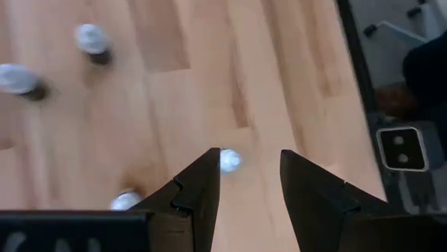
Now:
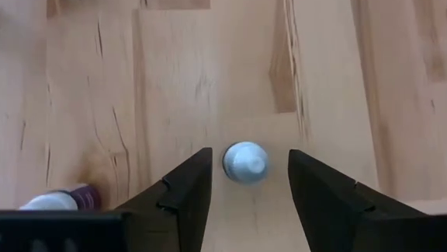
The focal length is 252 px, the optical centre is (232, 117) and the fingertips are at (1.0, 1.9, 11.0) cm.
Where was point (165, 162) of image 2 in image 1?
[177, 168]
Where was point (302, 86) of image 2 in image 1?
[250, 110]
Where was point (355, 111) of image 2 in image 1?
[283, 121]
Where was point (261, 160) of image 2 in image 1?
[235, 159]
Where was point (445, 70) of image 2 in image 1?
[330, 90]
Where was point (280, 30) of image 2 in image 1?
[233, 77]
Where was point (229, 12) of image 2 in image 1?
[202, 69]
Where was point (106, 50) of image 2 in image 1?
[129, 103]
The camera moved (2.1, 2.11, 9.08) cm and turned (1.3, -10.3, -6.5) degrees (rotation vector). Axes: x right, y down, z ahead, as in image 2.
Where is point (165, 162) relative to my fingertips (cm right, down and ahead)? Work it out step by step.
Match in image 1: (177, 168)
Lens distortion: small
Without the rotation = (177, 168) rotated by (-1.3, 10.3, 6.5) degrees = (217, 169)
Shift in x = 217 − 165 = 52 px
Pixels from centre = 217 − 232 = -15 px
Depth = (focal length × move right − pixels from centre × move ahead) ÷ shift = (252 × 2.1 − (-15) × 9.08) ÷ 52 = (529.2 − (-136.2)) ÷ 52 = 665.4 ÷ 52 = 12.8 cm
Right of the camera = (x − centre x) × depth ÷ focal length = (165 − 232) × 12.8 ÷ 252 = -3.4 cm
Down from the camera = (y − centre y) × depth ÷ focal length = (162 − 117) × 12.8 ÷ 252 = 2.3 cm
From the fingertips = (right, down, depth) − fingertips = (-3.4, 2.3, 12.8) − (1.0, 1.9, 11.0) = (-4.4, 0.4, 1.8) cm
If I closed now, would that point be between the fingertips? no
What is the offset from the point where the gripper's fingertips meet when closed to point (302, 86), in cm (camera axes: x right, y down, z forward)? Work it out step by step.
Match in image 1: (250, 110)
Lens distortion: small
Without the rotation = (250, 110) rotated by (-1.3, 10.3, 6.5) degrees = (297, 120)
Shift in y = 120 − 86 = 34 px
Pixels from centre = 120 − 117 = 3 px
Depth = (focal length × move down − pixels from centre × move ahead) ÷ shift = (252 × 2.11 − 3 × 9.08) ÷ 34 = (531.72 − 27.24) ÷ 34 = 504.48 ÷ 34 = 14.8 cm
Right of the camera = (x − centre x) × depth ÷ focal length = (302 − 232) × 14.8 ÷ 252 = 4.1 cm
Down from the camera = (y − centre y) × depth ÷ focal length = (86 − 117) × 14.8 ÷ 252 = -1.8 cm
From the fingertips = (right, down, depth) − fingertips = (4.1, -1.8, 14.8) − (1.0, 1.9, 11.0) = (3.1, -3.7, 3.8) cm
If I closed now, would that point be between the fingertips? no
